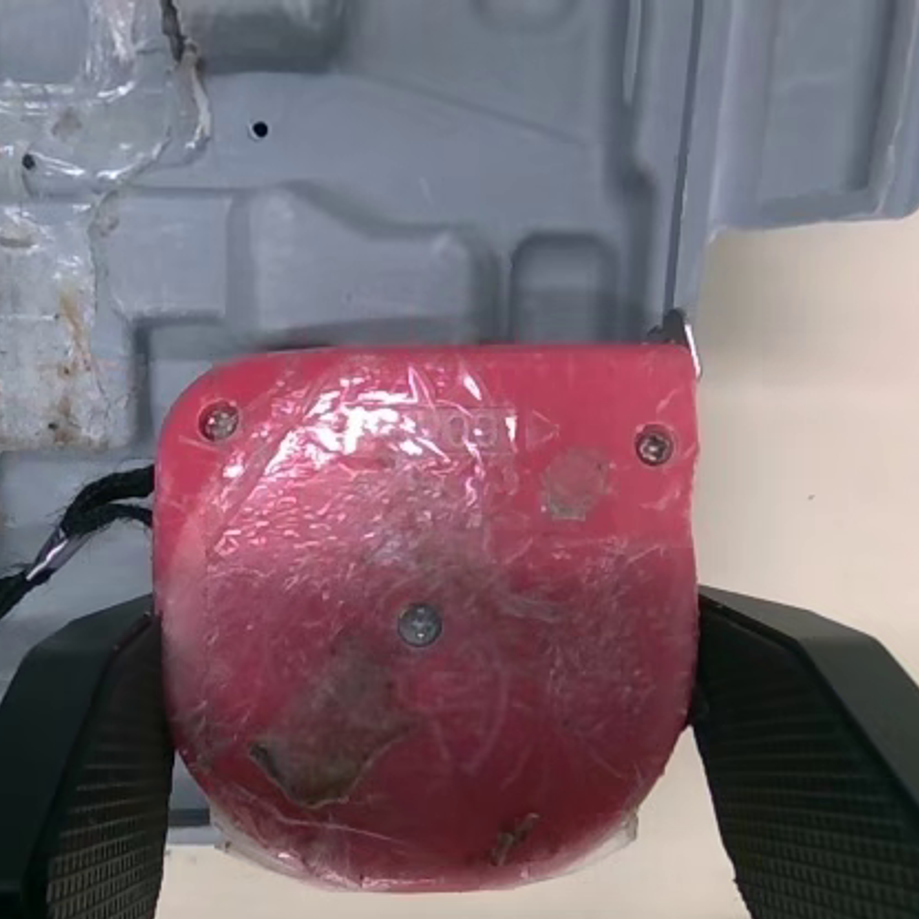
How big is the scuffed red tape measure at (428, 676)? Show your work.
Physical size ≈ 5.6 cm
Opposite edges: (424, 350), (431, 889)
Size in the image = √((431 − 424)² + (889 − 350)²) = 539 px
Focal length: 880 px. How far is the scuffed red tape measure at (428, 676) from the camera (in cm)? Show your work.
Depth = focal length × physical size ÷ size in the image = 880 × 5.6 ÷ 539 = 9.1 cm
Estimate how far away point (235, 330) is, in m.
0.112
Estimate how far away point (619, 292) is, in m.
0.110
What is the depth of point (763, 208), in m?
0.096
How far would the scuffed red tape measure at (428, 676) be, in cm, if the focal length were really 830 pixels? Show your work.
Depth = focal length × physical size ÷ size in the image = 830 × 5.6 ÷ 539 = 8.6 cm
